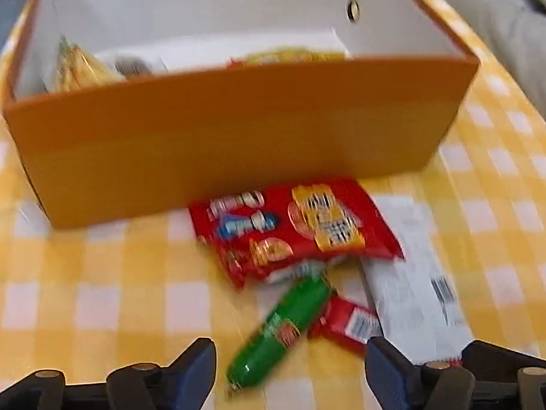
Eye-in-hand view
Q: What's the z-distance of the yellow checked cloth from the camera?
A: approx. 0.255m
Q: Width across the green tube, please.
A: approx. 0.020m
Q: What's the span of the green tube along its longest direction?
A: approx. 0.083m
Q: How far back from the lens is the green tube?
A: approx. 0.258m
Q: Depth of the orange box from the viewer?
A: approx. 0.241m
